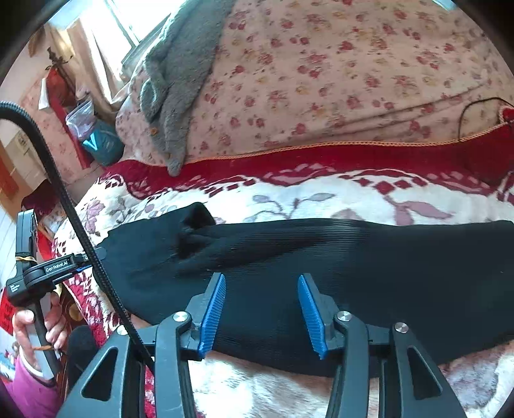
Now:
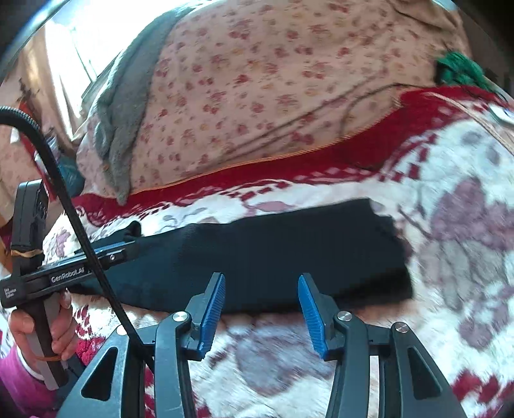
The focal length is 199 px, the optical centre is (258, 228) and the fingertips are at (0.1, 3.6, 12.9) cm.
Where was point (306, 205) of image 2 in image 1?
[461, 217]
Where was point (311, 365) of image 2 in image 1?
out of view
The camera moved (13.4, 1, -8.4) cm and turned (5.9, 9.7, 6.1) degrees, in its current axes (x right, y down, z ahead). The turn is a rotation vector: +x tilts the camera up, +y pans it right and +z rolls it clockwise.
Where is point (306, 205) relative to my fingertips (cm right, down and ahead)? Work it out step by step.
Match in image 1: (461, 217)
Lens distortion: too large to triangulate
Depth by eye ≈ 25.2 cm
Right of the camera = (x - centre x) × depth / focal length = (306 - 258) × 25.2 / 199 = 6.1 cm
Down from the camera = (y - centre y) × depth / focal length = (205 - 228) × 25.2 / 199 = -2.9 cm
Offset = (right, down, depth) - fingertips = (6.1, -2.9, 25.2) - (0.1, 3.6, 12.9) = (6.0, -6.5, 12.3) cm
Between the fingers? no
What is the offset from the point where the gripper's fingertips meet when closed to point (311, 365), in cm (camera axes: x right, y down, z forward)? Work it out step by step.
Match in image 1: out of view, so can't triangulate
Depth by eye ≈ 12.2 cm
Right of the camera ≈ 4.0 cm
Down from the camera ≈ 10.5 cm
Offset = (right, down, depth) - fingertips = (4.0, 10.5, 12.2) - (0.1, 3.6, 12.9) = (3.9, 6.9, -0.7) cm
Between the fingers? no
